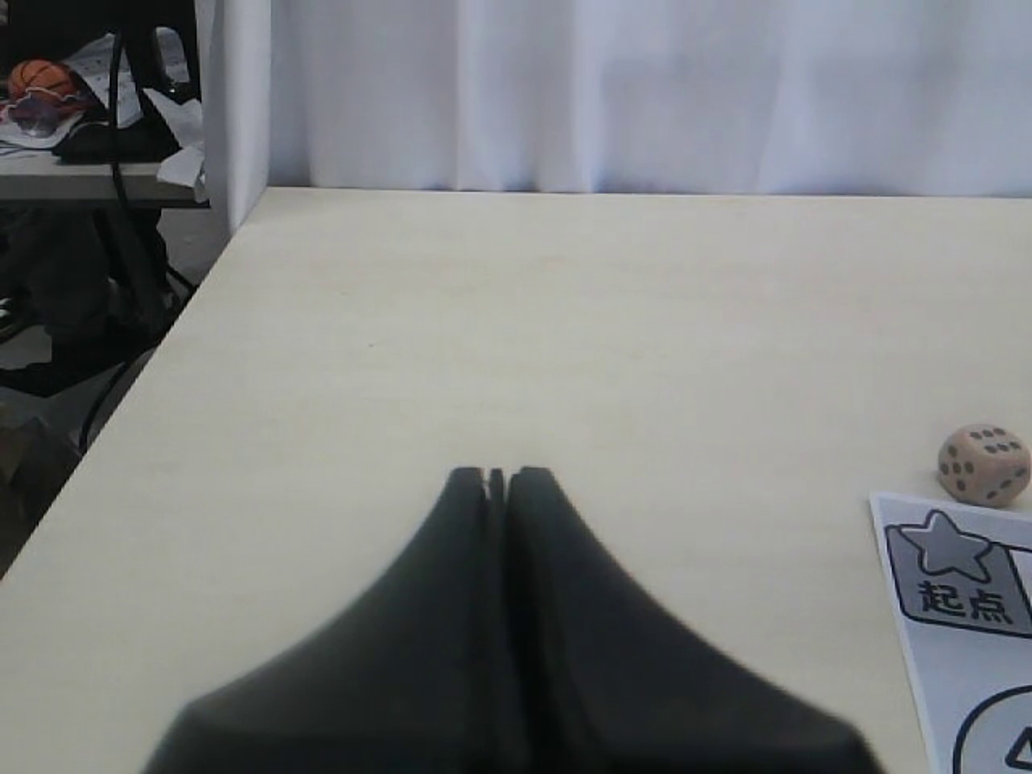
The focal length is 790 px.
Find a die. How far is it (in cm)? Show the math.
Pixel: (984, 465)
Opposite edges: (984, 424), (984, 505)
Apparent span = 505 − 424 = 81 px
Real span ≈ 3.7 cm
Depth = focal length × real span / apparent span = 790 × 3.7 / 81 = 36.1 cm
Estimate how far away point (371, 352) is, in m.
0.493
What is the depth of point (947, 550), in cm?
34.9
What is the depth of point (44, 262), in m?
1.194
